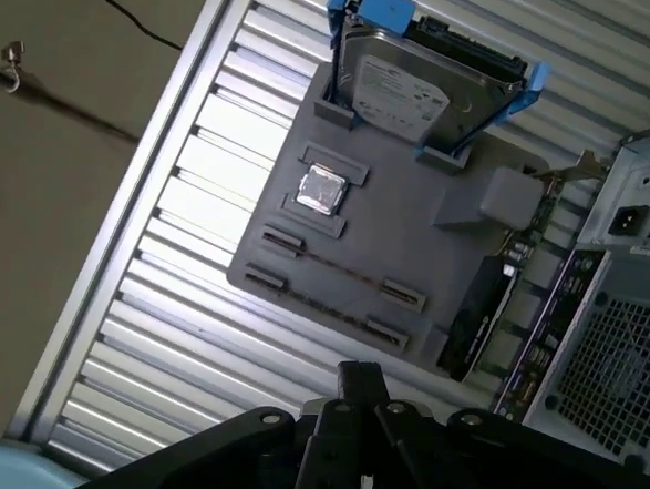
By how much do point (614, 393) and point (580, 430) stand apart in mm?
32

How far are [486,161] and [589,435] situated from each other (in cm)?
21.6

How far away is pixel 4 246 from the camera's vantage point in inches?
46.87

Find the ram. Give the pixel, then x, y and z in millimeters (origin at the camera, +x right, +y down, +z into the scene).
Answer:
[346,273], at (18, 24, 370)

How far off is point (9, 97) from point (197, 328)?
118.8 centimetres

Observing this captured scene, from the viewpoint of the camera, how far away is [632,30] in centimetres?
37.2

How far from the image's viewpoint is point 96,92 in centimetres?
117.1

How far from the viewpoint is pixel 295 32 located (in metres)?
0.375

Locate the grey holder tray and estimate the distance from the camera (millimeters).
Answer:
(416, 247), 370 millimeters

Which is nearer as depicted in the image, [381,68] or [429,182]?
[381,68]

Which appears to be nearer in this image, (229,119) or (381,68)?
(381,68)

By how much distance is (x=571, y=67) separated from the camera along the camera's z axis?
374 mm

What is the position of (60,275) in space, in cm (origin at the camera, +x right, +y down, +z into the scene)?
(-72.3, 8.4, 119.1)

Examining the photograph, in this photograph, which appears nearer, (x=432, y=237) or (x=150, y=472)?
(x=150, y=472)

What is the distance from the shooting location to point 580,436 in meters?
0.267

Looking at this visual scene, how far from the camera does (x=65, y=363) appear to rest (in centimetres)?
38.3

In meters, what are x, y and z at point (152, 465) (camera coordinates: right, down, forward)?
(-0.034, 0.043, 0.086)

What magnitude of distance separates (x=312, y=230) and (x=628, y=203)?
257 millimetres

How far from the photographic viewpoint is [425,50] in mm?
223
